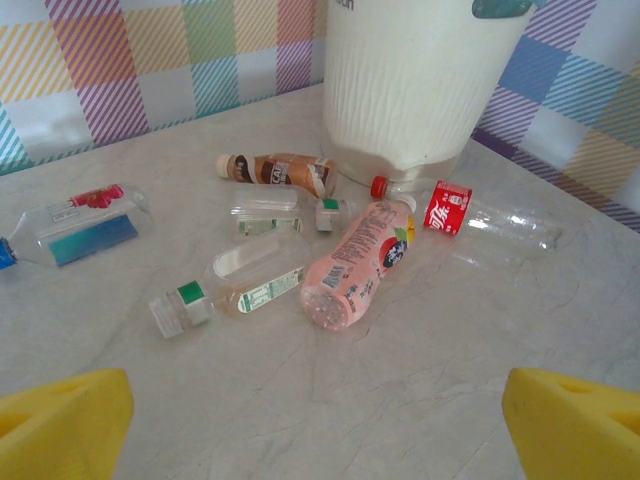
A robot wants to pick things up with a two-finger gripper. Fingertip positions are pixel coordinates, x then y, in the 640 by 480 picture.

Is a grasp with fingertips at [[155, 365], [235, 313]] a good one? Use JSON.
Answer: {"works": false, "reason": "slips"}

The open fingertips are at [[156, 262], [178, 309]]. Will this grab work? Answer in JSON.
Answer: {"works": false, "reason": "finger_hits_object"}

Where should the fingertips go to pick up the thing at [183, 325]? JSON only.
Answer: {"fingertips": [[141, 316], [225, 316]]}

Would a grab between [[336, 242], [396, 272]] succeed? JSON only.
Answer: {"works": true}

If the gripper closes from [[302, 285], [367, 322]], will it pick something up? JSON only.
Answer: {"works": false, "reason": "off_balance"}

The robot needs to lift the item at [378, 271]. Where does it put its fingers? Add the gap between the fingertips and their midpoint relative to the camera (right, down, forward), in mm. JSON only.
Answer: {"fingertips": [[338, 230], [406, 266]], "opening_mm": 88, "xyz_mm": [65, 8, 445]}

